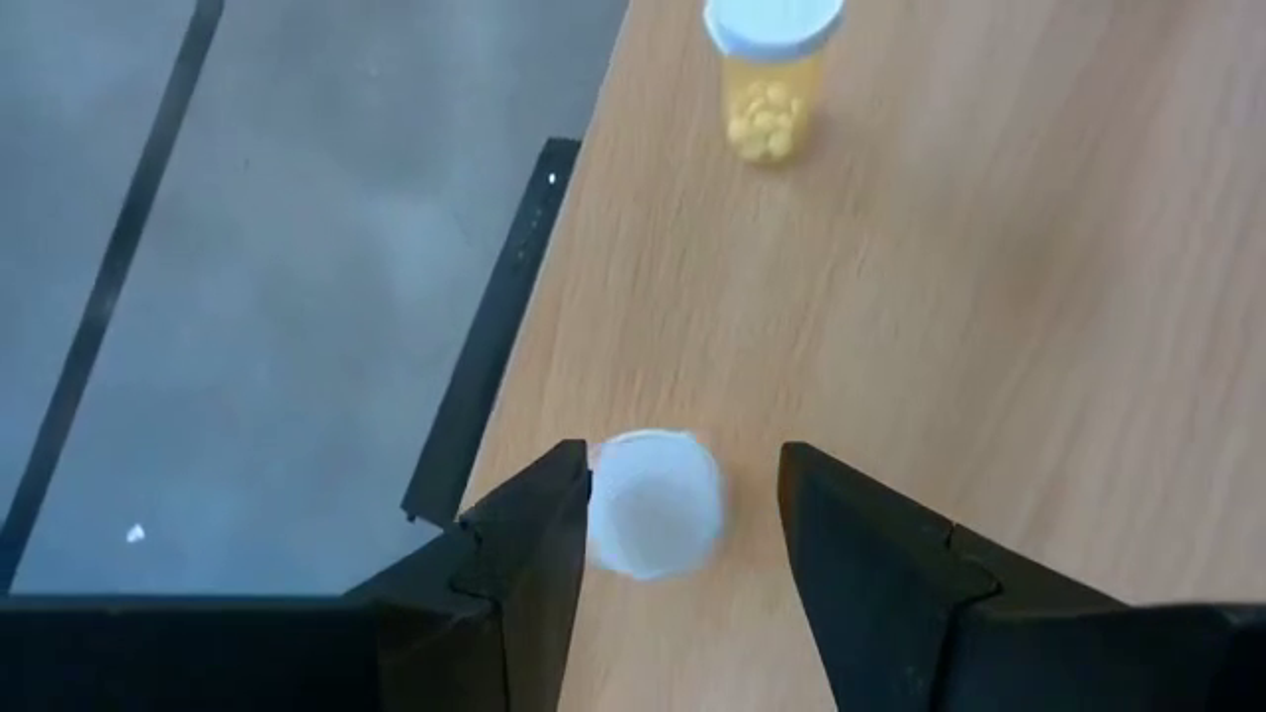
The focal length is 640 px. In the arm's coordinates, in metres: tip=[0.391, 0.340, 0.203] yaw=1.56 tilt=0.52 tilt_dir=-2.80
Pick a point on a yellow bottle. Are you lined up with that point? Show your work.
Yellow bottle: pixel (772, 32)
Spot straight below the gripper: (721, 466)
Gap right in the picture: about 0.015 m
Gap up in the picture: about 0.080 m
Picture right, in the arm's axes = (cos(yaw), sin(yaw)) = (cos(1.56), sin(1.56)) = (0.011, 1.000)
Picture up, in the arm's axes = (-sin(yaw), cos(yaw)) = (-1.000, 0.011)
Move = gap right * picture right + gap up * picture up = 0.015 * (0.011, 1.000) + 0.080 * (-1.000, 0.011) = (-0.080, 0.016) m
New position = tip + move = (0.391, 0.340) + (-0.080, 0.016) = (0.311, 0.356) m
Length of the move = sqrt((-0.080)^2 + 0.016^2) = 0.082 m
Lined up (within 0.02 m)? 0.082 >= 0.02, so no
